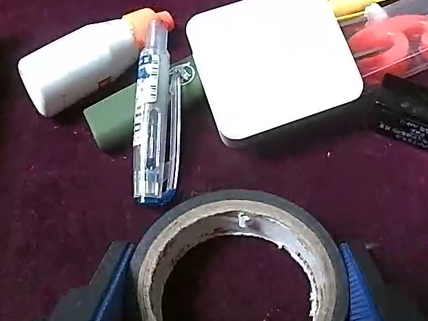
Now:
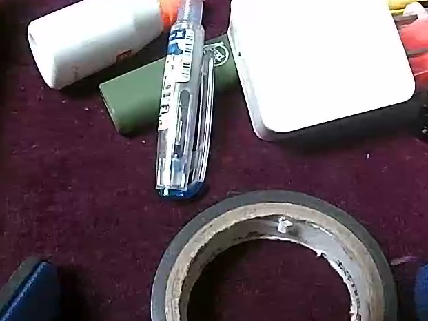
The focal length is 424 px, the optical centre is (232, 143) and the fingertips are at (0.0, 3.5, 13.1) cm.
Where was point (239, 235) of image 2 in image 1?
[205, 232]
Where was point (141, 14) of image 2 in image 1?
[117, 44]
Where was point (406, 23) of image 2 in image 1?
[359, 25]
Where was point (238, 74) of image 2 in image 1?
[203, 89]
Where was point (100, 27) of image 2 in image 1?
[82, 58]
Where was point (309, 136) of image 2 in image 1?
[266, 140]
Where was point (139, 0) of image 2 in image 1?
[114, 31]
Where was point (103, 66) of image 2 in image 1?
[87, 93]
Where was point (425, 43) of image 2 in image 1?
[381, 42]
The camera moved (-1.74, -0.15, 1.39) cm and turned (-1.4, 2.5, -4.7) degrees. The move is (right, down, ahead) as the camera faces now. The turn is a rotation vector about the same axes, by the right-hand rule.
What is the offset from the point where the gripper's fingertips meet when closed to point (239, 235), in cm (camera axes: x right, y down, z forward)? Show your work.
In image 1: (205, 232)
Lens distortion: small
Corrected for the turn = (205, 232) rotated by (1.4, -2.5, 4.7) degrees = (180, 218)
Shift in x = 180 - 239 = -59 px
Pixels from centre = 180 - 232 = -52 px
Depth = (focal length * move right - pixels from centre * move ahead) / shift = (424 * (-1.74) - (-52) * 1.39) / (-59) = (-737.76 - (-72.28)) / (-59) = -665.48 / (-59) = 11.3 cm
Right of the camera = (x - centre x) * depth / focal length = (239 - 232) * 11.3 / 424 = 0.2 cm
Down from the camera = (y - centre y) * depth / focal length = (235 - 143) * 11.3 / 424 = 2.5 cm
From the fingertips = (right, down, depth) - fingertips = (0.2, 2.5, 11.3) - (0.0, 3.5, 13.1) = (0.2, -1.0, -1.8) cm
If I closed now, would that point be between the fingertips? maybe
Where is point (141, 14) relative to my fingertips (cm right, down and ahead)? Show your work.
In image 1: (117, 44)
Lens distortion: small
Corrected for the turn = (117, 44) rotated by (1.4, -2.5, 4.7) degrees = (105, 22)
Shift in x = 105 - 141 = -36 px
Pixels from centre = 105 - 232 = -127 px
Depth = (focal length * move right - pixels from centre * move ahead) / shift = (424 * (-1.74) - (-127) * 1.39) / (-36) = (-737.76 - (-176.53)) / (-36) = -561.23 / (-36) = 15.6 cm
Right of the camera ≈ -3.5 cm
Down from the camera ≈ -5.0 cm
From the fingertips = (right, down, depth) - fingertips = (-3.5, -5.0, 15.6) - (0.0, 3.5, 13.1) = (-3.5, -8.5, 2.5) cm
If I closed now, would that point be between the fingertips? no
